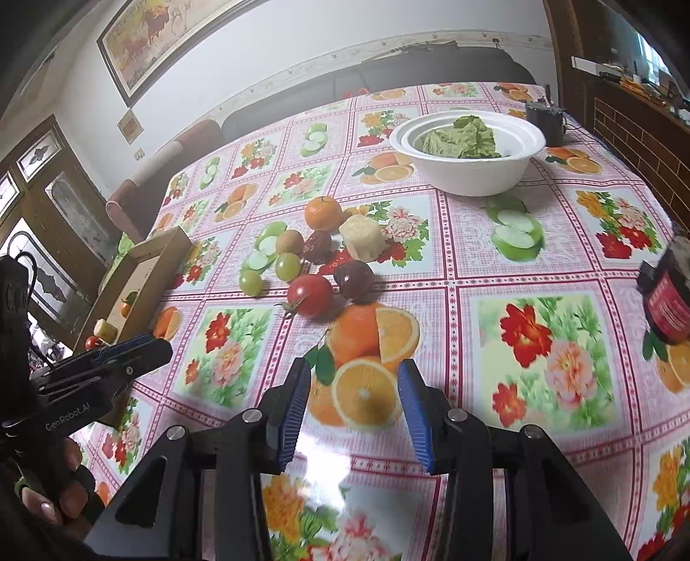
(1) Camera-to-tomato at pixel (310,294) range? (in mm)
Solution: About 183 millimeters.
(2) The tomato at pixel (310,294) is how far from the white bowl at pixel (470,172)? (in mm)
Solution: About 155 millimeters.
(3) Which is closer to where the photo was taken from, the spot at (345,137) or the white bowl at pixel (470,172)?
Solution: The white bowl at pixel (470,172).
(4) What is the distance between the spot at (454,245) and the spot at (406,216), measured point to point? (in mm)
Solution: About 58 millimeters.
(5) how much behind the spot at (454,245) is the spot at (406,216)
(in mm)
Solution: About 35 millimeters.
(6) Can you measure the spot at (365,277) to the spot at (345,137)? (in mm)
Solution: About 307 millimeters.
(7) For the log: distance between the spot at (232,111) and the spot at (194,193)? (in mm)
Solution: About 1529 millimeters.
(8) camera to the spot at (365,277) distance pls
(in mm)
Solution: About 184 millimeters.
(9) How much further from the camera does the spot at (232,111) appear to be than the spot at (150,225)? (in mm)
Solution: About 281 millimeters.
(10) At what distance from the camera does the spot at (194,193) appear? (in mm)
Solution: About 461 millimeters.
